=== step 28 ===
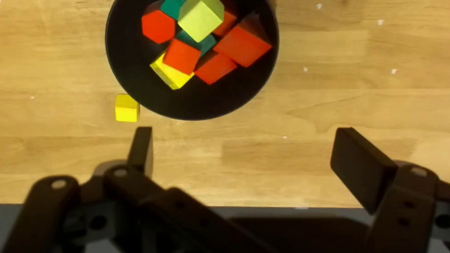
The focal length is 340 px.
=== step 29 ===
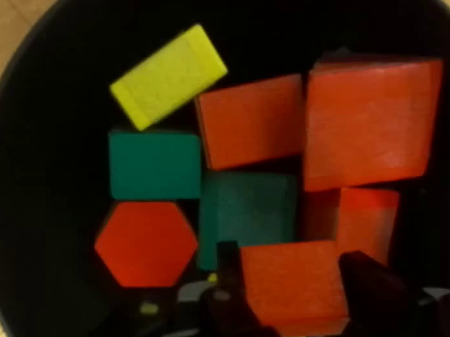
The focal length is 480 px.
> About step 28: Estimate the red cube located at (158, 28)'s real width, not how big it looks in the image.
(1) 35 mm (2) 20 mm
(1) 35 mm
